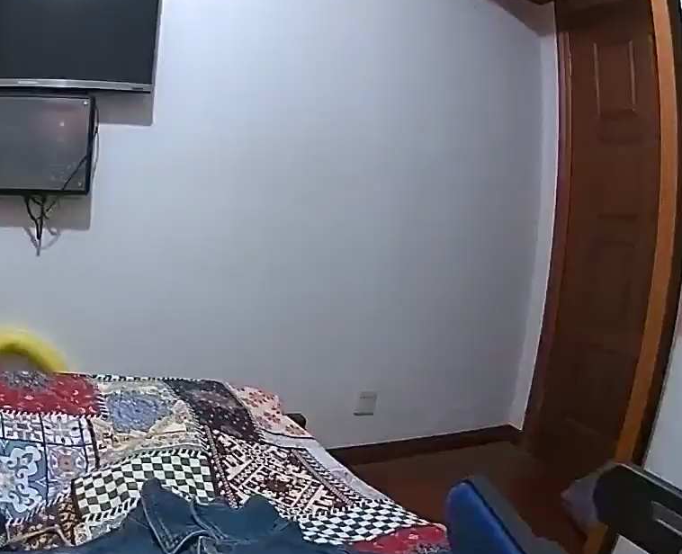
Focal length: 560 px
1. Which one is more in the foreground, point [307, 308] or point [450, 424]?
point [307, 308]
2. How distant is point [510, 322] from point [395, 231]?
about 0.74 m
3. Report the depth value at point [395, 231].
about 1.96 m
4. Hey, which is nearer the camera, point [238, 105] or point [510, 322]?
point [238, 105]
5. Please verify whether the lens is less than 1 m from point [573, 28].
no
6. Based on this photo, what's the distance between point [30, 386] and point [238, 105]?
about 1.10 m
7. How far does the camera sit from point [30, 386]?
about 0.79 m
